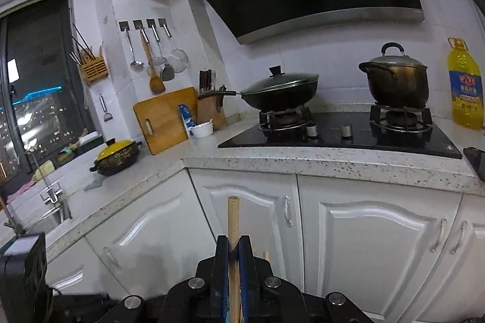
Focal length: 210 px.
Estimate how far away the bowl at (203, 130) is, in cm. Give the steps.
Actual size ~ 10.4 cm
Edge pixels: (193, 134), (212, 126)
Size in pixels = sqrt((212 - 193)**2 + (134 - 126)**2) = 21 px
Depth = focal length * actual size / size in pixels = 210 * 10.4 / 21 = 104.0 cm
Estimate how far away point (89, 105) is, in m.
0.92
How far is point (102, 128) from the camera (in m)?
0.97
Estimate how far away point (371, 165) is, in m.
0.34
